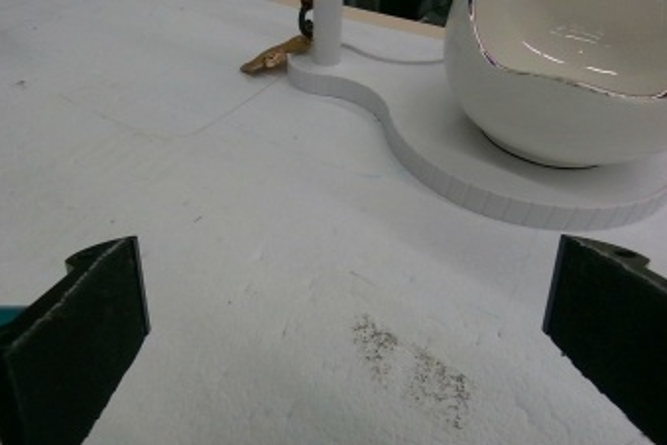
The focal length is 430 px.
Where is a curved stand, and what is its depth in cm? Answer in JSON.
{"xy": [433, 148], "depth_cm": 23.9}
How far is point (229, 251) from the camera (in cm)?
20.6
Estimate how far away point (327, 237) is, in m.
0.212
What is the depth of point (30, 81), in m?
0.331
